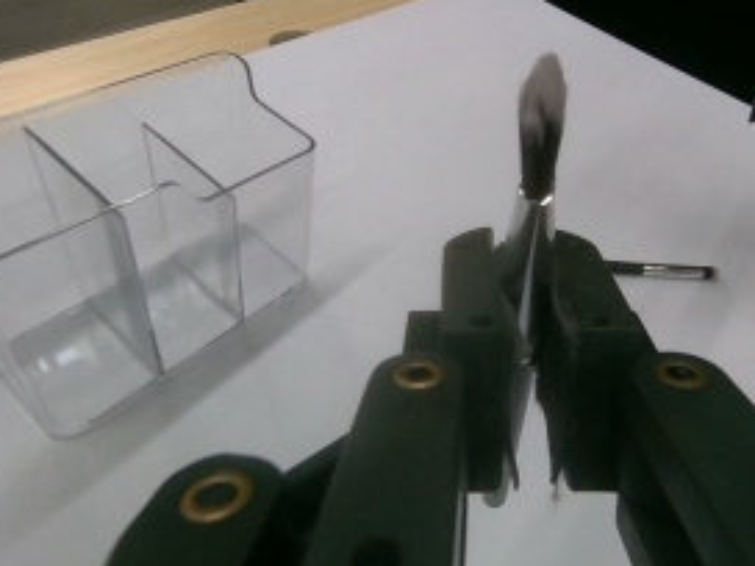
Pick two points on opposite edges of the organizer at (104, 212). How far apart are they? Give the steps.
Physical span ~ 11.1 cm
Edges: (57, 104), (209, 342)
Apparent span = sqrt((209 - 57)**2 + (342 - 104)**2) = 282 px
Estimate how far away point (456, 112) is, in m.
0.445
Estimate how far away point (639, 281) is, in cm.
35.8
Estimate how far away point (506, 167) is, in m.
0.409
